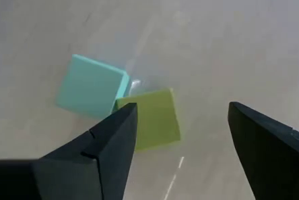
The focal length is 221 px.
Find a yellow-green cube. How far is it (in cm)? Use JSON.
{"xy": [153, 119], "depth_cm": 12.7}
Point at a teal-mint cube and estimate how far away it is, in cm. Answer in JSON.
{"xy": [91, 87], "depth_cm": 11.9}
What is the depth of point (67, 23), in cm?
14.6
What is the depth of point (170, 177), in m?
0.141
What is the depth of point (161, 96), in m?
0.130
